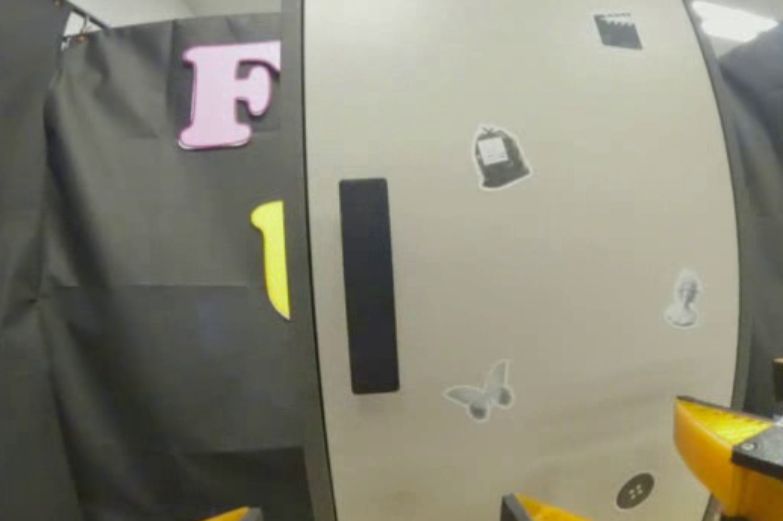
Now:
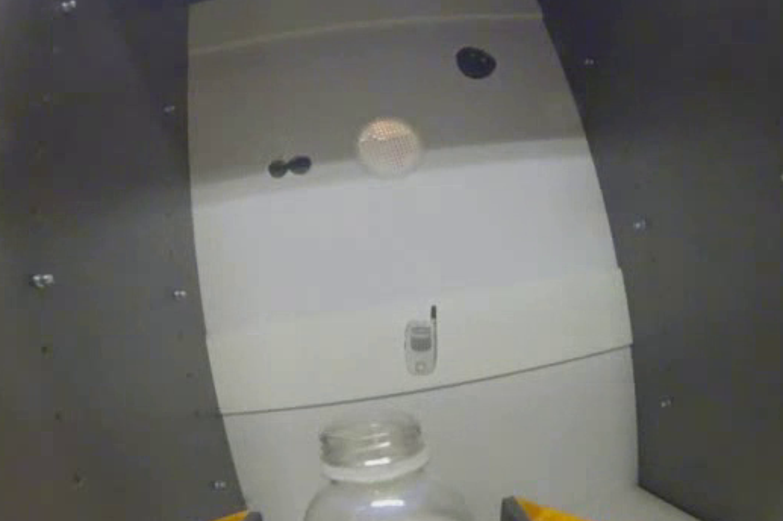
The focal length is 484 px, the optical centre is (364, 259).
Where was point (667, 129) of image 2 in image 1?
hidden
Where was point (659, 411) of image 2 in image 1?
hidden
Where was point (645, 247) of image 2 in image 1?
hidden
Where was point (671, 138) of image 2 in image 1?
hidden
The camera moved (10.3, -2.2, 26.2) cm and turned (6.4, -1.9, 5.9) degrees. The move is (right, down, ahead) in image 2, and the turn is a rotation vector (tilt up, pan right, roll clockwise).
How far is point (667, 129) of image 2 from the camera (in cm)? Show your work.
In image 1: hidden, so can't triangulate
Depth by eye ≈ 29.2 cm
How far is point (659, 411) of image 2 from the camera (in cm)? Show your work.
In image 1: hidden, so can't triangulate
Depth by eye ≈ 34.9 cm
